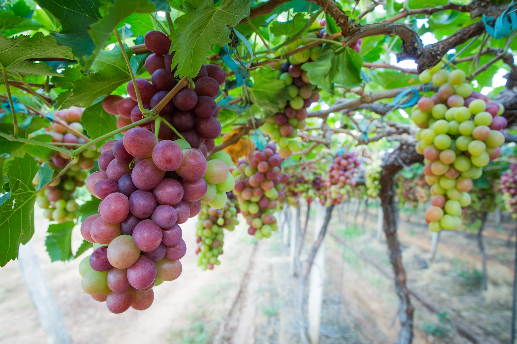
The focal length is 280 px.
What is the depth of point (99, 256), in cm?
26.0
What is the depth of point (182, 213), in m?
0.289
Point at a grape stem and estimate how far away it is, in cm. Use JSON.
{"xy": [131, 72], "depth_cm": 28.0}
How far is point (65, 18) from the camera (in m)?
0.271
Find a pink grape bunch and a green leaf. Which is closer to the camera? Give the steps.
Pink grape bunch: at (140, 216), depth: about 27.1 cm
Green leaf: at (100, 78), depth: about 34.6 cm
Compare the depths: 27.1 < 34.6
Closer to the camera: pink grape bunch
